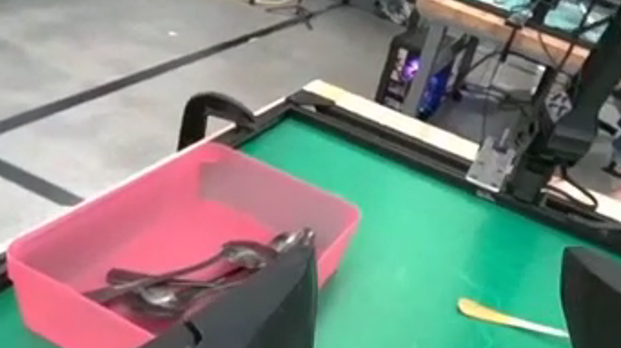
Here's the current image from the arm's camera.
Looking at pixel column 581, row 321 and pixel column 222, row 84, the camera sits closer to pixel column 581, row 321.
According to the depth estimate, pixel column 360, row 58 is 3.52 meters from the camera.
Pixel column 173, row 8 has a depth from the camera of 3.55 meters.
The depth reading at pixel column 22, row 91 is 2.36 meters.
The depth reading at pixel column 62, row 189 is 1.90 meters.
